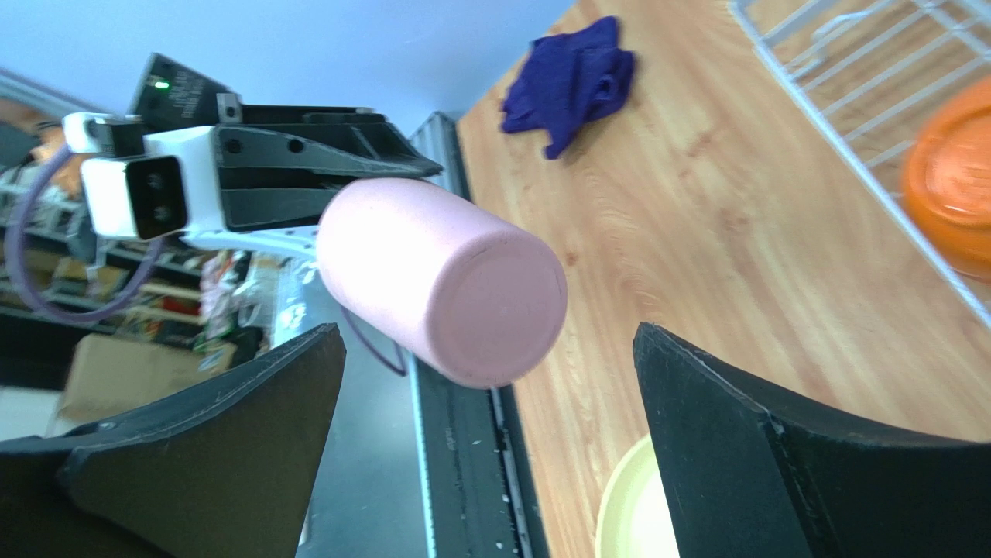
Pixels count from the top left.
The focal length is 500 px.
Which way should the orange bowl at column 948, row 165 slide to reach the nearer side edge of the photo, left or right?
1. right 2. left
1

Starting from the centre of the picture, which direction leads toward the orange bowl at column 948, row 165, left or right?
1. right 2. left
1

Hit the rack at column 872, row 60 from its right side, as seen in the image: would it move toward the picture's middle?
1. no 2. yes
2

